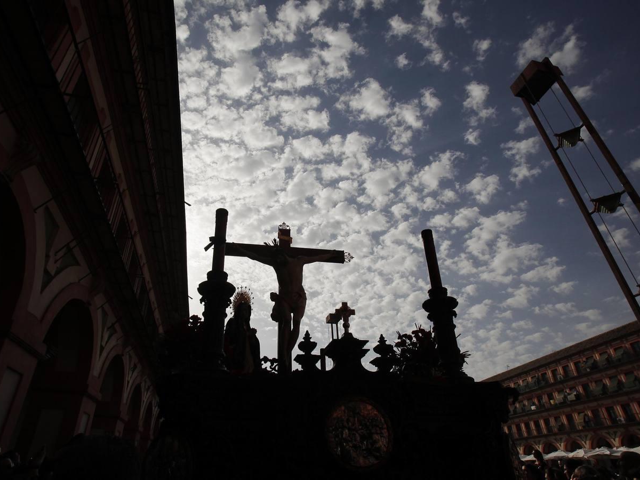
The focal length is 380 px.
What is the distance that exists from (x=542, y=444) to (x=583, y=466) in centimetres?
4718

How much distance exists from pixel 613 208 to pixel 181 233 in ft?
47.8

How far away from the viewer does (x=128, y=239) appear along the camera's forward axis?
10969mm

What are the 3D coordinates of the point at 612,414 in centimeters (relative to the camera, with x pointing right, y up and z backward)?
(2659, -1590, -3415)

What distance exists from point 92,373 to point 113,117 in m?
6.15

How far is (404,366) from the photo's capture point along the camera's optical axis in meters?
4.13

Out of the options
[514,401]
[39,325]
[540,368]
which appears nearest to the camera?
[514,401]

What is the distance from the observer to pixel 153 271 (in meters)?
15.3

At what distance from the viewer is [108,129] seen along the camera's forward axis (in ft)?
29.5

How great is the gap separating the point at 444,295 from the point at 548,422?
151 feet

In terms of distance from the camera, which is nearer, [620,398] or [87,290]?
[87,290]

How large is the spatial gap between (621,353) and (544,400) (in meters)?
9.65

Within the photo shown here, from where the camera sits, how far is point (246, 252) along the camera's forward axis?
19.9 feet

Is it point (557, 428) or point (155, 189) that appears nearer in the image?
point (155, 189)

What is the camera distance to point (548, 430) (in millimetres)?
39617

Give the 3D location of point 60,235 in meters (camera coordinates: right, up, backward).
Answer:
(-4.77, 0.08, -7.12)

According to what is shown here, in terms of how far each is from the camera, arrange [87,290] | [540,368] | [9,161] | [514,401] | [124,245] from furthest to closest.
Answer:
1. [540,368]
2. [124,245]
3. [87,290]
4. [9,161]
5. [514,401]

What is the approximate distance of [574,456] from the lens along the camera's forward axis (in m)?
25.3

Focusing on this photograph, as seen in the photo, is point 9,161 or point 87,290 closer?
point 9,161

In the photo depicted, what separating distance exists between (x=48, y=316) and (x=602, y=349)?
150 feet

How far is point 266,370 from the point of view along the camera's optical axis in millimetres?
3572

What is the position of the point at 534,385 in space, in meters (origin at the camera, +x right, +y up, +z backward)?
(24.39, -16.54, -42.89)

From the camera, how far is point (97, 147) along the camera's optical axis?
8.08 m
